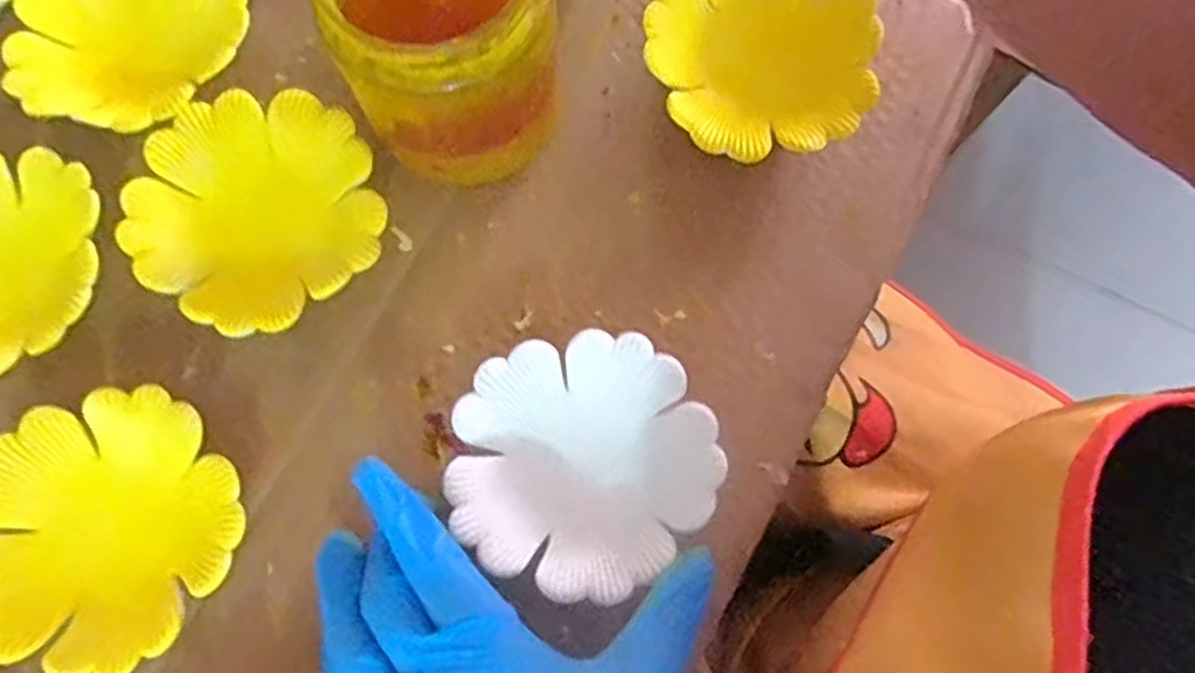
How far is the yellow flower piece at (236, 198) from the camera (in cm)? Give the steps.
Edge pixels: (118, 223), (387, 223)
True size ~ 11.3 cm
Size in pixels = 387 - 118 = 269 px
Focal length ~ 790 px
Distance from the camera = focal length * true size / size in pixels = 790 * 11.3 / 269 = 33.2 cm
